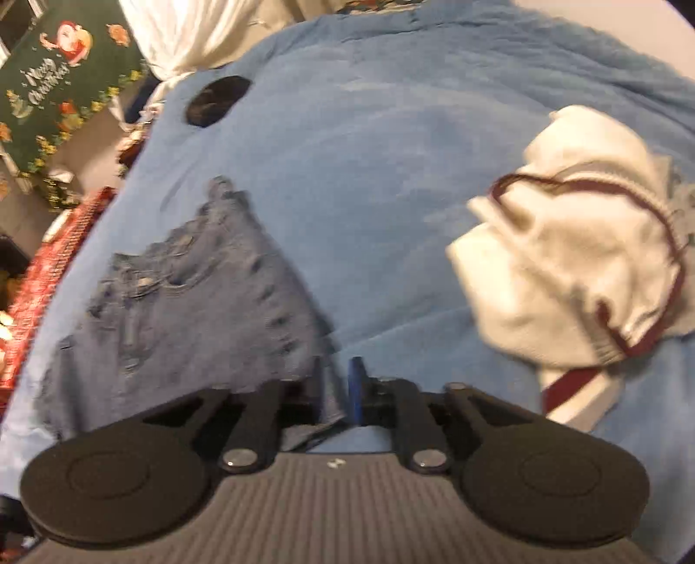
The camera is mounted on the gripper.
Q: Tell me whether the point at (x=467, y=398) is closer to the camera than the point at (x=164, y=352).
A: yes
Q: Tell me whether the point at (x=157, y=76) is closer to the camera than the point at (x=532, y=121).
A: no
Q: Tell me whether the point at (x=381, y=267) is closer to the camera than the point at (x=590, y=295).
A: no
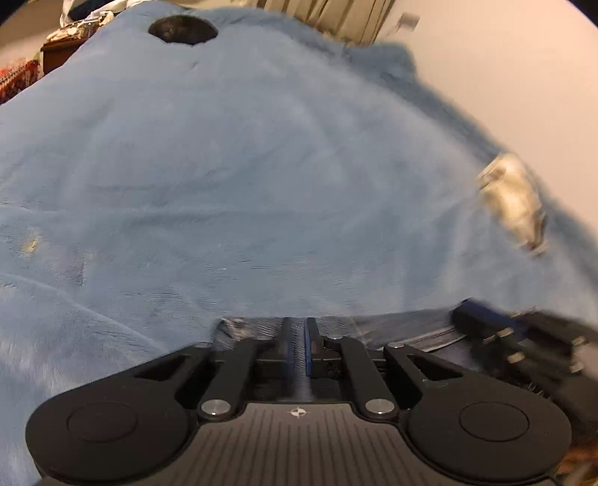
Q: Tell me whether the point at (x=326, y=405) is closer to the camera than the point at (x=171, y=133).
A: yes
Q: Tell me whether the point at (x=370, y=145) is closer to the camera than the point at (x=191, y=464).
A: no
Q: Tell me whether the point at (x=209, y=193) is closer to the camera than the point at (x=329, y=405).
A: no
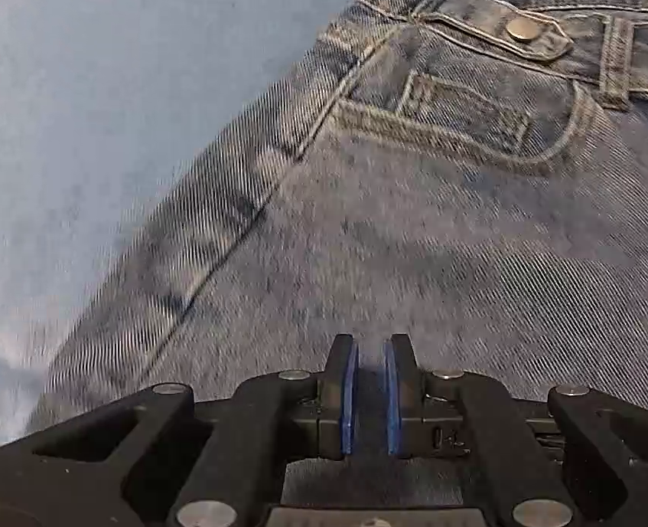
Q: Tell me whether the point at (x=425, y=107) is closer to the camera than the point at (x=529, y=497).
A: no
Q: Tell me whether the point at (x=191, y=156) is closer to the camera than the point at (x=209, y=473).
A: no
